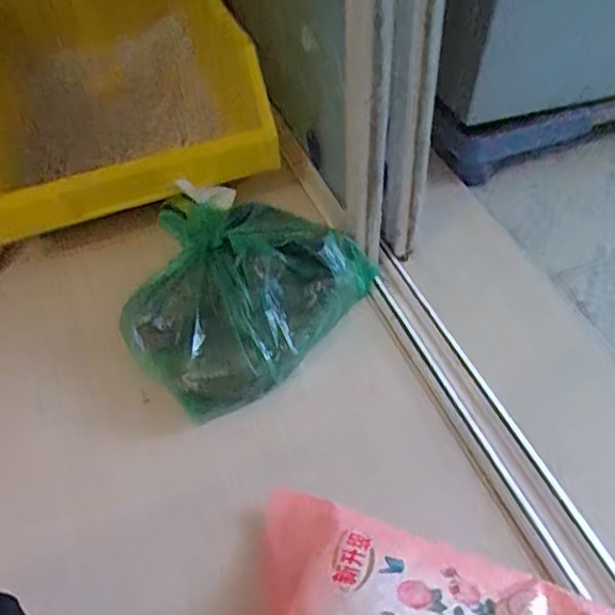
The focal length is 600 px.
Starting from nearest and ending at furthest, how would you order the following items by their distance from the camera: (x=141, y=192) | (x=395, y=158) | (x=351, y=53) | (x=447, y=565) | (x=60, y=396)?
(x=447, y=565) < (x=351, y=53) < (x=395, y=158) < (x=141, y=192) < (x=60, y=396)

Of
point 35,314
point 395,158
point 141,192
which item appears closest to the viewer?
point 395,158

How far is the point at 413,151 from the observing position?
69.1 cm

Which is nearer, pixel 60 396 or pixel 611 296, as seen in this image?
pixel 611 296

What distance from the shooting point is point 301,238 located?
2.323 ft

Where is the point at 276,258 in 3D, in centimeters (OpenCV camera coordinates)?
(-3.6, -5.6, 68.8)

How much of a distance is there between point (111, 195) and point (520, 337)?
0.576 meters

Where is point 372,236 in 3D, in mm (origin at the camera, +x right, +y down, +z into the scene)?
(82, -90, 757)

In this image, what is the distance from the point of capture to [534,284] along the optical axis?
808 millimetres

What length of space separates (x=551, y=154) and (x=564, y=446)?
1.526ft

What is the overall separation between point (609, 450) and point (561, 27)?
1.803ft

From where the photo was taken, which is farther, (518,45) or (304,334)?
(518,45)

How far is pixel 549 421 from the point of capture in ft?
2.565

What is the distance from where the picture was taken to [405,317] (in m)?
0.797

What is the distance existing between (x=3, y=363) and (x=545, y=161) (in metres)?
0.907

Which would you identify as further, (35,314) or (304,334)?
(35,314)

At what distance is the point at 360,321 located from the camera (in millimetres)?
761

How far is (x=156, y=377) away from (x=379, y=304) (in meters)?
0.294

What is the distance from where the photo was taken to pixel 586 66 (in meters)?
0.863

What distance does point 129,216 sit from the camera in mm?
818

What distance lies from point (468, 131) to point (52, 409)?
0.801 m

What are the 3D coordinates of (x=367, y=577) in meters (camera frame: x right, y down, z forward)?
(0.051, 0.229, 0.508)

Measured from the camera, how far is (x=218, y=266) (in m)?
0.691
